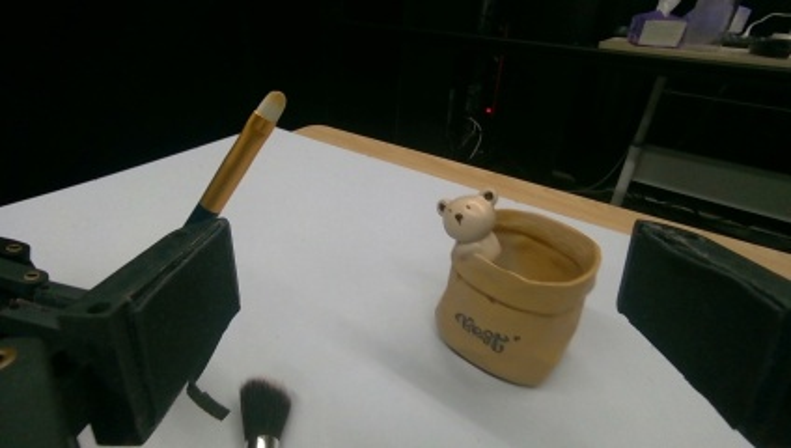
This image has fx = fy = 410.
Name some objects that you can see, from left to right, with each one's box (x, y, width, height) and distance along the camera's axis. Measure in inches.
- gold-handled makeup brush: [187, 91, 98, 133]; 4.9 in
- black makeup brush: [241, 379, 50, 69]; 8.1 in
- tan bear pot: [435, 209, 166, 177]; 8.1 in
- purple tissue box: [627, 11, 60, 38]; 39.0 in

